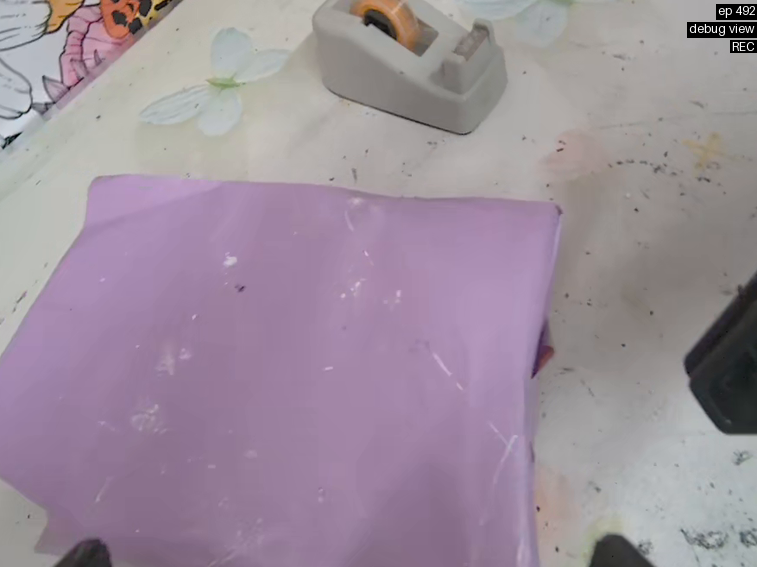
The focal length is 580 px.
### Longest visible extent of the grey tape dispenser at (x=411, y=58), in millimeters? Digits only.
124

